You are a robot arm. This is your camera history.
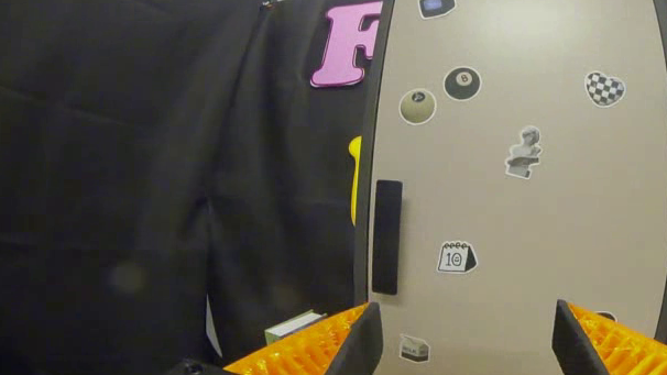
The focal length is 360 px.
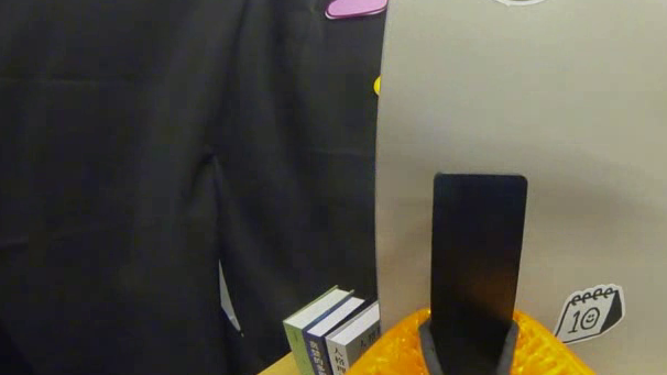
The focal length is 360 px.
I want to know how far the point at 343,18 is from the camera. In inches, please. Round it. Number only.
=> 26
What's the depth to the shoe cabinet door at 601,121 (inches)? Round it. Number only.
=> 4
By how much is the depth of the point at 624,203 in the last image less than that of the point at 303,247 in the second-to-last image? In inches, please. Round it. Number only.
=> 31
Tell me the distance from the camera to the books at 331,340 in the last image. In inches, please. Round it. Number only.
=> 10
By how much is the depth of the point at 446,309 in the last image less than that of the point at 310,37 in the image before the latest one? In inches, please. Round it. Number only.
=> 33
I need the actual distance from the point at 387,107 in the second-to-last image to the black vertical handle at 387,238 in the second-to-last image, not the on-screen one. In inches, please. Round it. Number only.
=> 7
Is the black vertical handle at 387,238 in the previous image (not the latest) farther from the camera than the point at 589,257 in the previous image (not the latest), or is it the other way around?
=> black vertical handle at 387,238 in the previous image (not the latest)
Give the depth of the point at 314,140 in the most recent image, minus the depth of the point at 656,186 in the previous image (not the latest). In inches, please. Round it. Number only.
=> 18
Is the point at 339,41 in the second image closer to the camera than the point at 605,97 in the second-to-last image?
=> no
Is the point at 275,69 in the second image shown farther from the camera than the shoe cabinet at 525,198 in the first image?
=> yes
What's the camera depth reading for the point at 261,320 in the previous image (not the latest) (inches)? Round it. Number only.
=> 36
